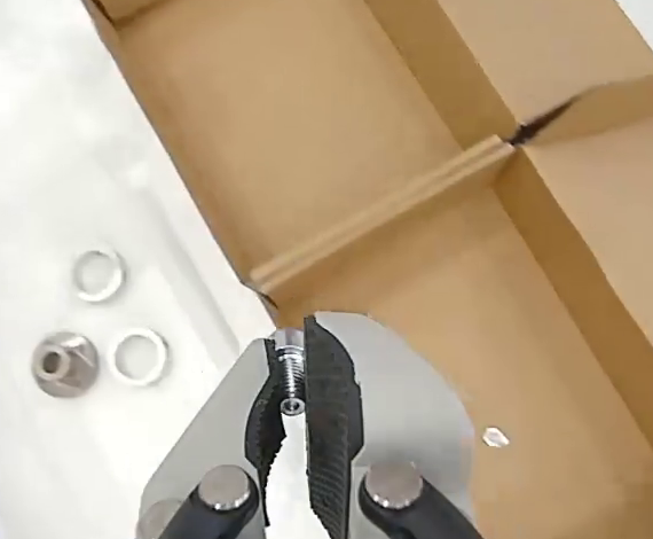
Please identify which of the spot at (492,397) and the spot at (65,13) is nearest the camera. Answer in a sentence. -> For the spot at (492,397) versus the spot at (65,13), closer to the camera is the spot at (492,397).
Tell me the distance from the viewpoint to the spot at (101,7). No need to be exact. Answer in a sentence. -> The distance between the lens and the spot at (101,7) is 514 mm.
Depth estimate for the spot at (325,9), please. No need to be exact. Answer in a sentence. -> The camera is separated from the spot at (325,9) by 518 mm.
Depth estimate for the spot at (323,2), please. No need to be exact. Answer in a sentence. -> Along the camera's viewing axis, the spot at (323,2) is 520 mm out.
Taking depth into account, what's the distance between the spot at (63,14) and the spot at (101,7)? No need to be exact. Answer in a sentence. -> distance from the spot at (63,14) to the spot at (101,7) is roughly 54 mm
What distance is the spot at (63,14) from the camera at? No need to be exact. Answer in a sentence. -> In camera coordinates, the spot at (63,14) has a depth of 542 mm.
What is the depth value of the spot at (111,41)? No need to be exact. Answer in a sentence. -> The picture puts the spot at (111,41) at a depth of 478 mm.
